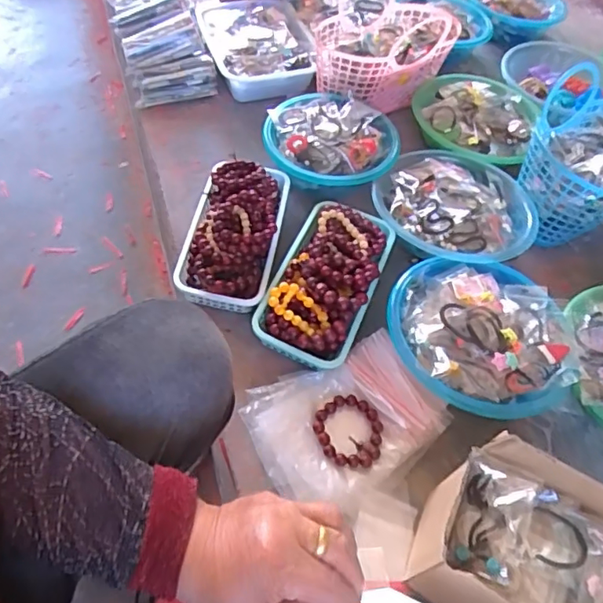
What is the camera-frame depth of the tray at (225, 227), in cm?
79.8
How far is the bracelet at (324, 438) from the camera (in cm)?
65.4
